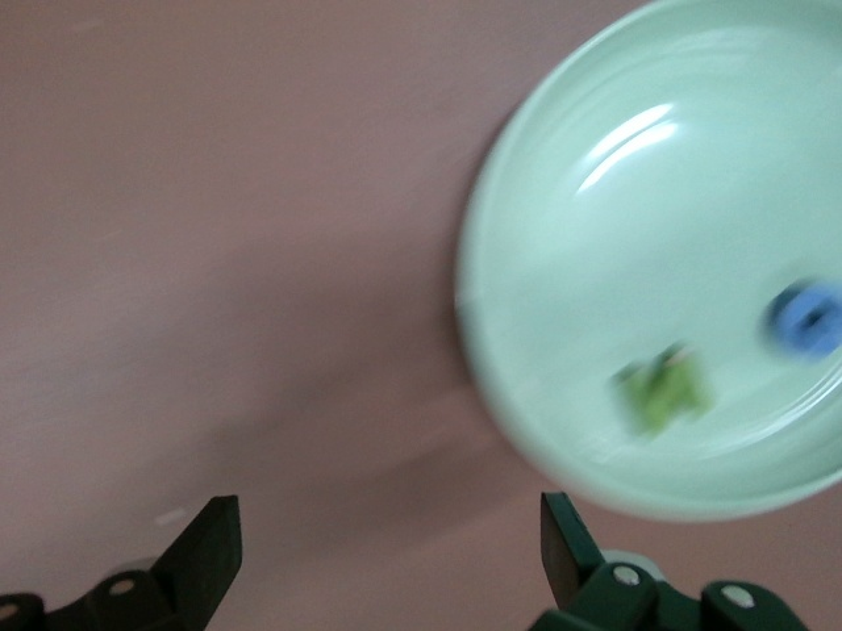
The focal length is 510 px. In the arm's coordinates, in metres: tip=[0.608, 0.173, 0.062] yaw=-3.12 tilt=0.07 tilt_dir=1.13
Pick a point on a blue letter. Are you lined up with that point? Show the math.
Blue letter: at (804, 320)
Spot straight below the gripper: (402, 425)
Error right in the image ≈ 0.170 m
Error up in the image ≈ 0.047 m
Image right, in the arm's axes = (cos(yaw), sin(yaw)) = (cos(-3.12), sin(-3.12)) = (-1.000, -0.022)
Image up, in the arm's axes = (-sin(yaw), cos(yaw)) = (0.022, -1.000)
Move = error right × image right + error up × image up = 0.170 × (-1.000, -0.022) + 0.047 × (0.022, -1.000) = (-0.169, -0.051) m
Goal = tip + move = (0.608, 0.173) + (-0.169, -0.051) = (0.439, 0.122) m
Length of the move = √((-0.169)² + (-0.051)²) = 0.177 m
Lined up (within 0.02 m)? 0.177 ≥ 0.02, so no
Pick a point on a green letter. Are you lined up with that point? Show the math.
Green letter: at (665, 389)
Spot straight below the gripper: (402, 425)
Error right in the image ≈ 0.114 m
Error up in the image ≈ 0.017 m
Image right, in the arm's axes = (cos(yaw), sin(yaw)) = (cos(-3.12), sin(-3.12)) = (-1.000, -0.022)
Image up, in the arm's axes = (-sin(yaw), cos(yaw)) = (0.022, -1.000)
Move = error right × image right + error up × image up = 0.114 × (-1.000, -0.022) + 0.017 × (0.022, -1.000) = (-0.114, -0.020) m
Goal = tip + move = (0.608, 0.173) + (-0.114, -0.020) = (0.494, 0.153) m
Length of the move = √((-0.114)² + (-0.020)²) = 0.116 m
Lined up (within 0.02 m)? 0.116 ≥ 0.02, so no
